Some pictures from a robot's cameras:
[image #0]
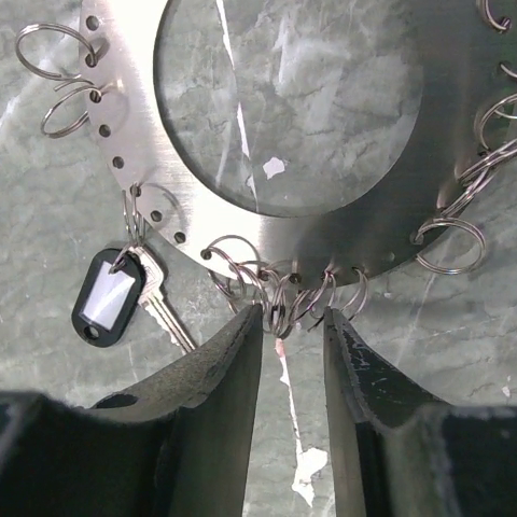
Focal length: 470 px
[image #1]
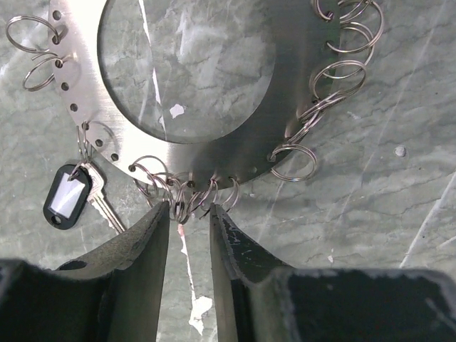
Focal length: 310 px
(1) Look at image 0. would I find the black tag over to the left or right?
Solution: left
